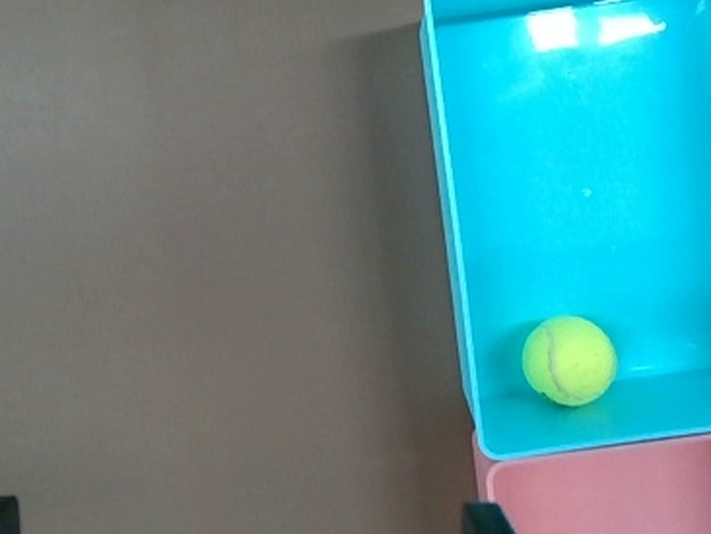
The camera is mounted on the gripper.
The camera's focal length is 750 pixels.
Prompt: Identify the one closer to the camera: point 395,43 or the blue bin located at 451,195.
Response: Closer: the blue bin located at 451,195

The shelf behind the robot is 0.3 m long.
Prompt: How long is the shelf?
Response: The shelf is 0.3 m long.

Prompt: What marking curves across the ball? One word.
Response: Seam

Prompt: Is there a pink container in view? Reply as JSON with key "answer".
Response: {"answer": "yes"}

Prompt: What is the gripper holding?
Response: The gripper isn't holding anything.

